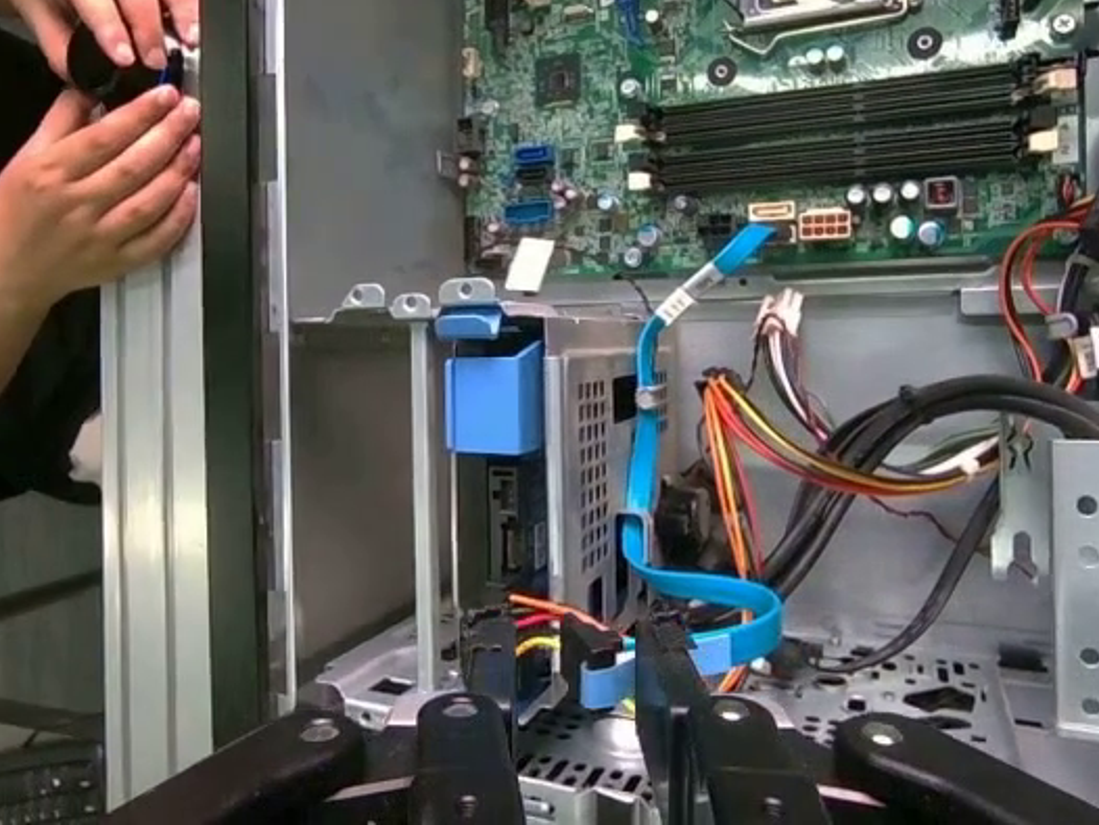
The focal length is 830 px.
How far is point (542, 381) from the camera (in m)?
0.233
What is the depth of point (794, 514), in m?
0.287
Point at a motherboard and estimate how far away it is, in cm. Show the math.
Position in the image: (807, 30)
Endpoints: (464, 49), (1079, 49)
Span in the image = 1079 − 464 = 615 px
True span ≈ 24.5 cm
Depth = focal length × true span / span in the image = 830 × 24.5 / 615 = 33.1 cm
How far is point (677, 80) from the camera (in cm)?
34.6
